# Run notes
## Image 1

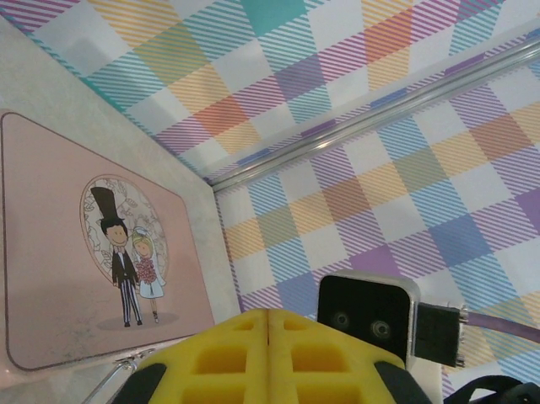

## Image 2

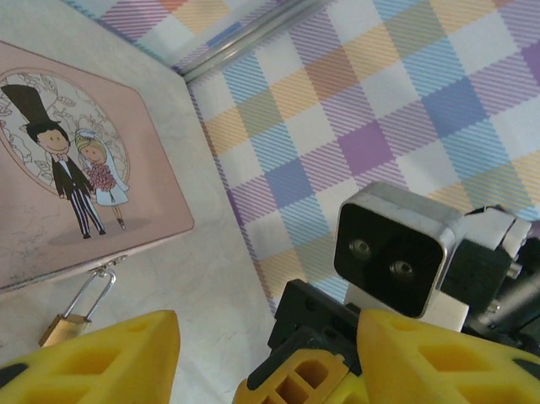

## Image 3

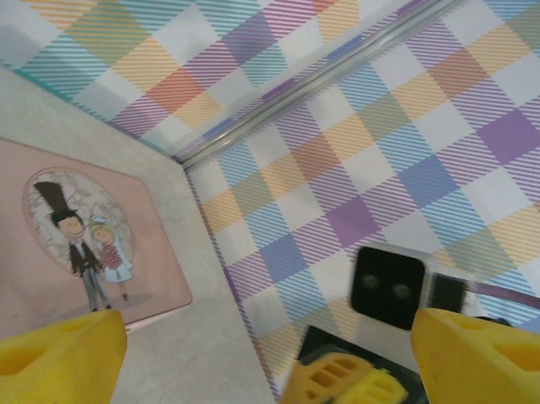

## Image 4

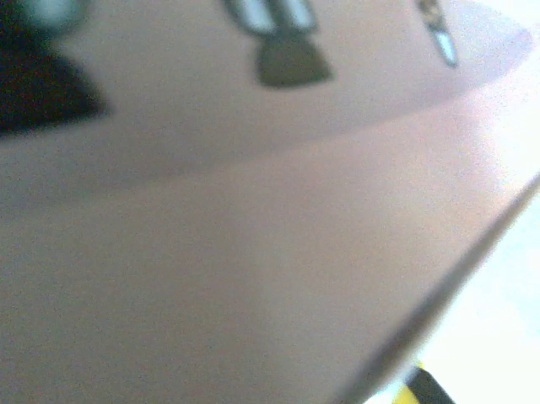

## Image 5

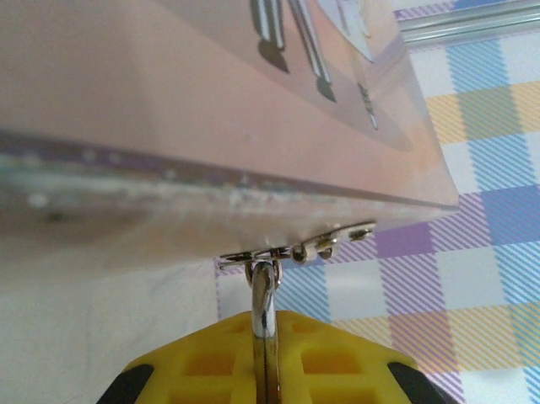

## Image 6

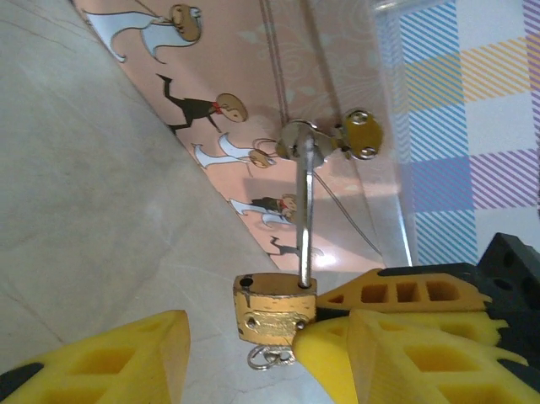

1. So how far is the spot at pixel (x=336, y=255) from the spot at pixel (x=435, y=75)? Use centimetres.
51.5 cm
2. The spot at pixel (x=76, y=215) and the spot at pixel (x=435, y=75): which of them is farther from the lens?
the spot at pixel (x=435, y=75)
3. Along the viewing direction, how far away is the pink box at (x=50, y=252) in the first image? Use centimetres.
21.4 cm
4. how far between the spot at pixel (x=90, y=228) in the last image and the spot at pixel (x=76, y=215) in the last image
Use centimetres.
0.6 cm
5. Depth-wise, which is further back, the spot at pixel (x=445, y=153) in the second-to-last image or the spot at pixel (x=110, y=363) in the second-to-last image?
the spot at pixel (x=445, y=153) in the second-to-last image
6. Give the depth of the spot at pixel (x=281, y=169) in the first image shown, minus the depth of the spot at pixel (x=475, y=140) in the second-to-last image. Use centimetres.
31.0 cm
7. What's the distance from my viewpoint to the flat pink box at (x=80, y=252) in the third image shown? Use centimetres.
27.8 cm
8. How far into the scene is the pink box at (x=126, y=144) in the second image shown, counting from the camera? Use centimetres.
32.3 cm
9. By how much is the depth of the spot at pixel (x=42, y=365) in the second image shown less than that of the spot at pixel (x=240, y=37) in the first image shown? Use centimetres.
46.7 cm
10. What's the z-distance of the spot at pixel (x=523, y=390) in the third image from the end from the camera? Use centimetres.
21.0 cm
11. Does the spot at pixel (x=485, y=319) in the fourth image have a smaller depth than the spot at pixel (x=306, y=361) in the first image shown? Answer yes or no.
no
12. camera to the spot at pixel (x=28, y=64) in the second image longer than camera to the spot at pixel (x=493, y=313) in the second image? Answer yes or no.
yes
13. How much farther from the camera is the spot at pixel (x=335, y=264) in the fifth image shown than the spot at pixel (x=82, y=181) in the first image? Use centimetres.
26.8 cm
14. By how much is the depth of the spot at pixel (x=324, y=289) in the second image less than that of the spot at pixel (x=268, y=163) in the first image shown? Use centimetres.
14.5 cm
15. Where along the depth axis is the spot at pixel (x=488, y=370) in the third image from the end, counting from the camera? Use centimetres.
19.0 cm
